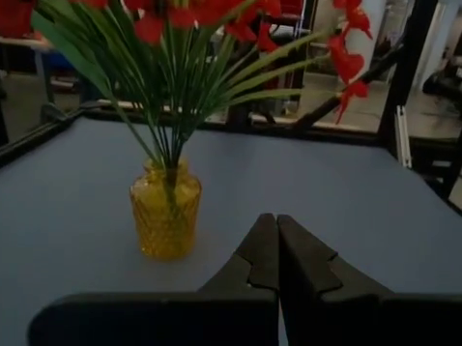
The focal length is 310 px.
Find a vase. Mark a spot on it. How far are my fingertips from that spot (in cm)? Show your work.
Where the fingertips would meet: pixel (280, 232), depth ≈ 11.0 cm
Vase: pixel (166, 191), depth ≈ 31.3 cm
Ahead = object depth - fingertip depth = 31.3 - 11.0 = 20.3 cm
Right of the fingertips ≈ -9.5 cm
Down from the fingertips ≈ -0.5 cm
Total distance = sqrt(ahead^2 + right^2 + down^2) = sqrt(20.3^2 + (-9.5)^2 + (-0.5)^2) = 22.4 cm
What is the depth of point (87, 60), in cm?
19.7
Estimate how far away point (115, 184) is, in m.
0.478
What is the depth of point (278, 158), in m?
0.644
